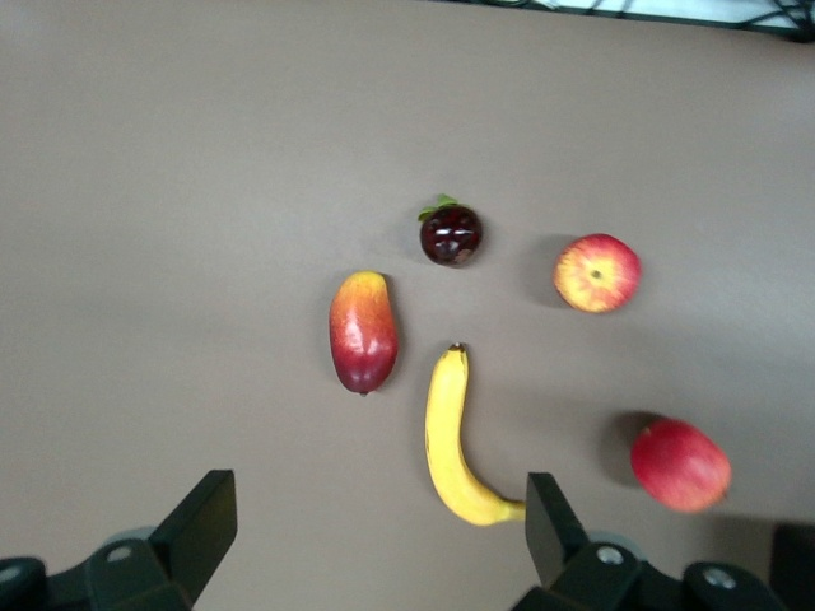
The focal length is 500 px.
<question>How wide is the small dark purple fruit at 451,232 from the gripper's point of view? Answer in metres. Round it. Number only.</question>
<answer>0.07</answer>
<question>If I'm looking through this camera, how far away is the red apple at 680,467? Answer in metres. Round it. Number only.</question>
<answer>0.42</answer>
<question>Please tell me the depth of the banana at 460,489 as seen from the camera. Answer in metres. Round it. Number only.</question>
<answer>0.49</answer>
